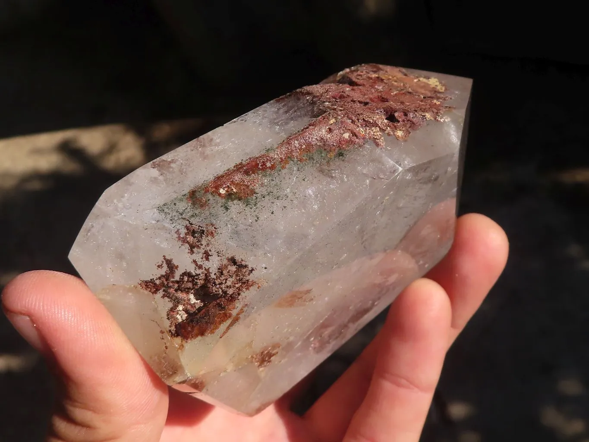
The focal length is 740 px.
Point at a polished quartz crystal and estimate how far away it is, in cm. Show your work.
Position in the image: (278, 232)
Edge pixels: (125, 332), (467, 105)
Apparent size = √((467 - 125)² + (332 - 105)²) = 410 px
Actual size ≈ 10.0 cm
Distance from the camera = focal length × actual size / apparent size = 740 × 10.0 / 410 = 18.0 cm
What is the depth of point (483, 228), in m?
0.213
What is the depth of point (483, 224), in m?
0.214
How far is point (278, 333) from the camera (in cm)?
18.8
